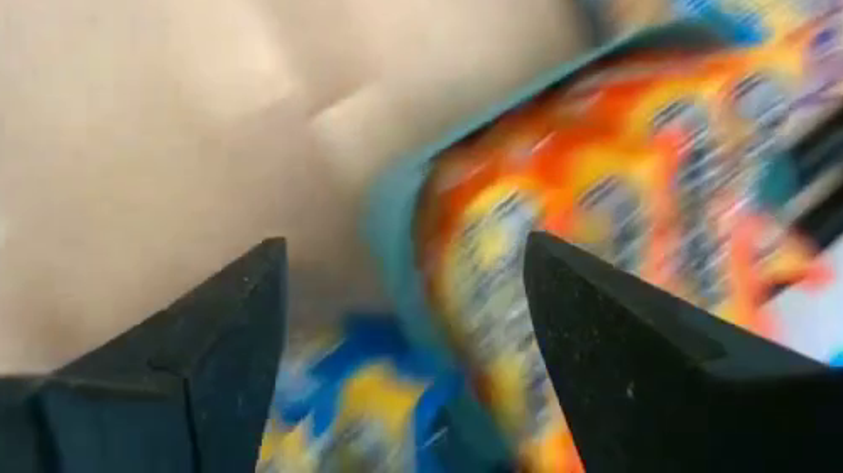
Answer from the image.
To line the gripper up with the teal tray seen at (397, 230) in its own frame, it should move 0.7 cm right and 5.5 cm down.
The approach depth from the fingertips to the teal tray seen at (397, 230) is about 12.1 cm.
